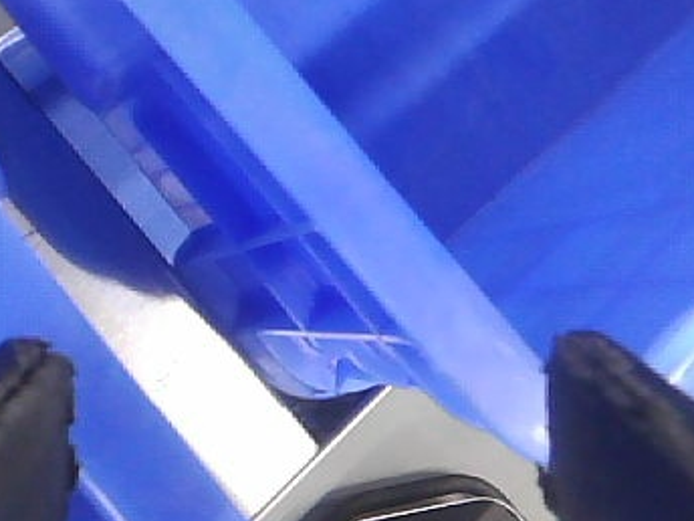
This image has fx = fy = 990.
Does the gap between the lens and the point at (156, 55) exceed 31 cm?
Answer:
no
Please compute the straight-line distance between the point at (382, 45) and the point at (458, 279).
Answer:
20.7 cm
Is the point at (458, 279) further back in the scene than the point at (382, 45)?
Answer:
no
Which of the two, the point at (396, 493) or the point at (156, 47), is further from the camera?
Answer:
the point at (396, 493)
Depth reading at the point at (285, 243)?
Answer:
22.4 cm
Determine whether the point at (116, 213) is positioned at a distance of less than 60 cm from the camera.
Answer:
yes
